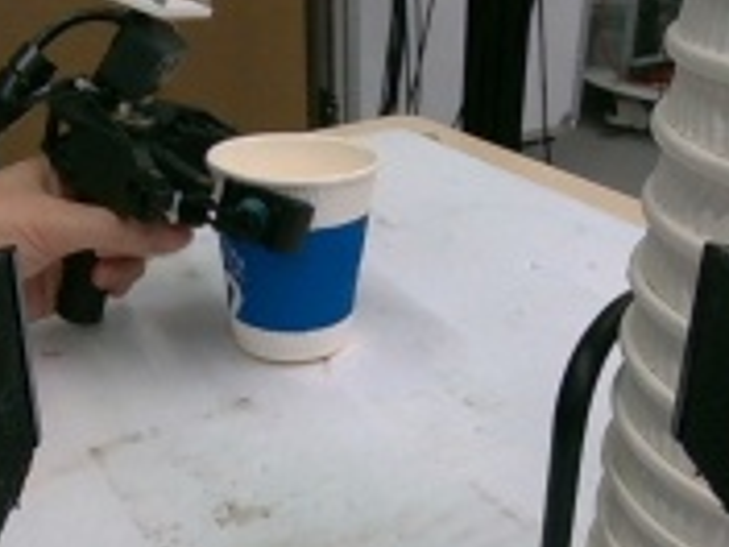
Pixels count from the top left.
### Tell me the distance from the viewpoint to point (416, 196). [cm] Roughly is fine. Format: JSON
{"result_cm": 63}

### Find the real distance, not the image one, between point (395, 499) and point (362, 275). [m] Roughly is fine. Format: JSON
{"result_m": 0.20}

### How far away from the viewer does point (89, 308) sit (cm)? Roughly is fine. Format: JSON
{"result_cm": 43}

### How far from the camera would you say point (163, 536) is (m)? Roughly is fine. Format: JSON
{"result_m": 0.32}

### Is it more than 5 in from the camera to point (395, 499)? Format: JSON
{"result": true}

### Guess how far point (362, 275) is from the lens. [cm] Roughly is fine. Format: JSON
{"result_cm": 52}

